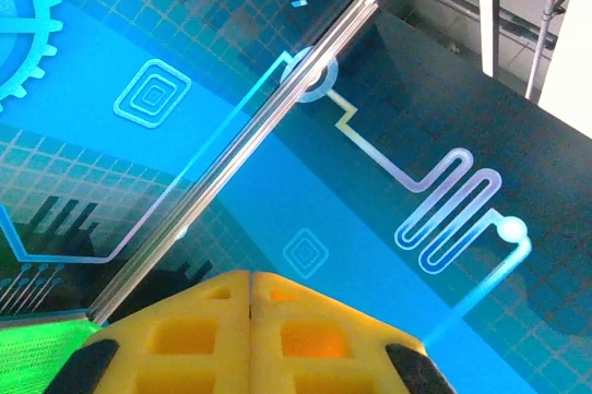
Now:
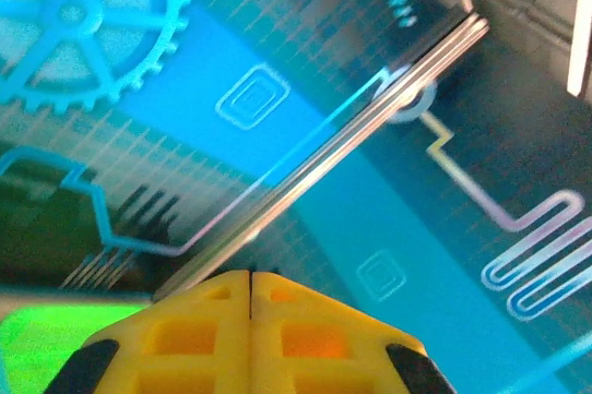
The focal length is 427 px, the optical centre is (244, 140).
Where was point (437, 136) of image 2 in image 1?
[343, 112]
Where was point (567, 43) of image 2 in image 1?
[476, 12]
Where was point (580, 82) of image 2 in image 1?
[491, 47]
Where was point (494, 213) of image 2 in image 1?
[399, 178]
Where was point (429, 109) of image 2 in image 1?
[334, 86]
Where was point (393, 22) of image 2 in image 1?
[285, 4]
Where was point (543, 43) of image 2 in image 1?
[458, 15]
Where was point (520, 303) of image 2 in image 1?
[429, 259]
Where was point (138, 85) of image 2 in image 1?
[20, 94]
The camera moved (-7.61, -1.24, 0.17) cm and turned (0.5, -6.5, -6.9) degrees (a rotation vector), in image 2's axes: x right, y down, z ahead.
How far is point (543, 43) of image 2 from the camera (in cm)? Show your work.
Same point in image 1: (458, 15)
Lens distortion: small
Corrected for the turn = (458, 15) rotated by (-0.5, 6.5, 6.9) degrees = (536, 42)
Disparity in x = 536 - 543 = -7 px, too small to triangulate
Depth ≈ 341.4 cm
